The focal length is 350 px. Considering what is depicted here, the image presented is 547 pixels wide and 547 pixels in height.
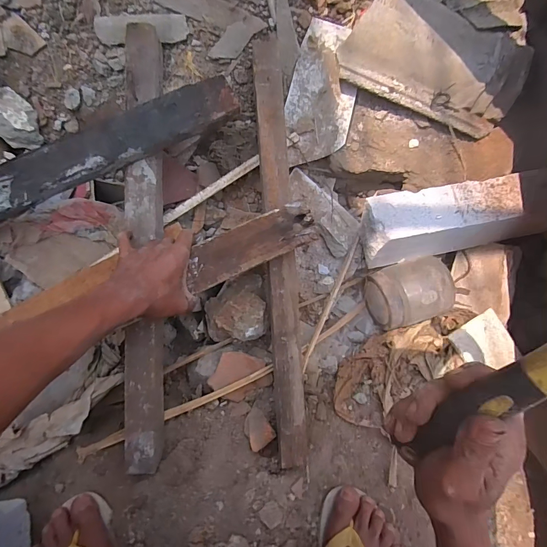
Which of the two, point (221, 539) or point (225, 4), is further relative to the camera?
point (225, 4)

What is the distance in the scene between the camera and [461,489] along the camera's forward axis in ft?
0.73

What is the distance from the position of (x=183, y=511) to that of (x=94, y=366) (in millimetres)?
236

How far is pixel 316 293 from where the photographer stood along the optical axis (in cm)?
60.5

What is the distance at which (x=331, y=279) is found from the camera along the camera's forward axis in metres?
0.59

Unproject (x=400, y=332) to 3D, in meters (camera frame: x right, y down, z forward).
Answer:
(0.215, 0.100, 0.601)

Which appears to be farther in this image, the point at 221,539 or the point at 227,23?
the point at 227,23

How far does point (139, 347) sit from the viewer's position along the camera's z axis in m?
0.47

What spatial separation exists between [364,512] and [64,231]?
22.81 inches

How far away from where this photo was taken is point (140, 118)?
0.43m

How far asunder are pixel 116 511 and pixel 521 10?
92.8cm

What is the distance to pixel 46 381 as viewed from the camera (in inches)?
10.27

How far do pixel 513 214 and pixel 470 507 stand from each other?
463 mm

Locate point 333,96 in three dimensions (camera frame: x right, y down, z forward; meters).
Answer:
(0.094, -0.277, 0.554)

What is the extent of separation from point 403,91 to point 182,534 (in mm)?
703

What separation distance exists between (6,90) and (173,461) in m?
0.59

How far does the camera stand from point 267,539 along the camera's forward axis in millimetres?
464

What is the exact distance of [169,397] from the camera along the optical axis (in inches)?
23.08

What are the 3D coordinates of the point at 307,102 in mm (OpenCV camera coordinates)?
(53, -269, 557)

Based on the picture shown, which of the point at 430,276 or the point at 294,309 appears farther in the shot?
the point at 430,276

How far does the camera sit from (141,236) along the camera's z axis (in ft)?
1.54
